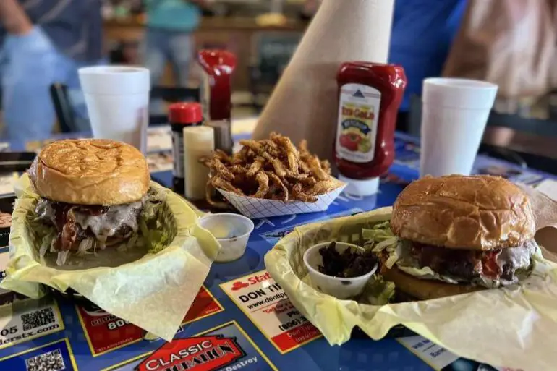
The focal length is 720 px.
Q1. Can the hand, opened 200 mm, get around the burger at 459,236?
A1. Yes.

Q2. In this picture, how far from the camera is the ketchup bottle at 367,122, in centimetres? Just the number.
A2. 88.2

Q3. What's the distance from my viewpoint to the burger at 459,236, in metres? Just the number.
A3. 0.623

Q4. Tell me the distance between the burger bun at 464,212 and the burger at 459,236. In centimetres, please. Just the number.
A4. 2.2

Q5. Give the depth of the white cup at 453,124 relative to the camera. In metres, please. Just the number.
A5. 0.903

